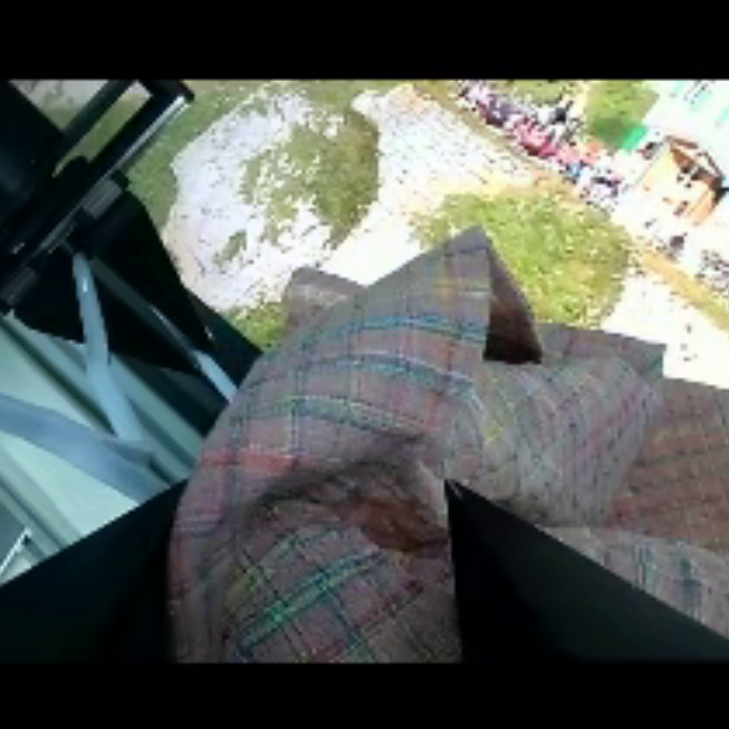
- Need depth of the surface at (675, 182) from the camera.
- 440 mm.
- Estimate how far from the lens the surface at (57, 529) is.
- 553 mm.
- Who's closer to the camera, the surface at (50, 390) or the surface at (654, 192)?
- The surface at (654, 192).
- What is the Euclidean distance between the surface at (50, 390) and the surface at (675, 182)?
- 430 mm.
- In this image, which is closer: the surface at (22, 491) or the surface at (675, 133)?
- The surface at (675, 133).
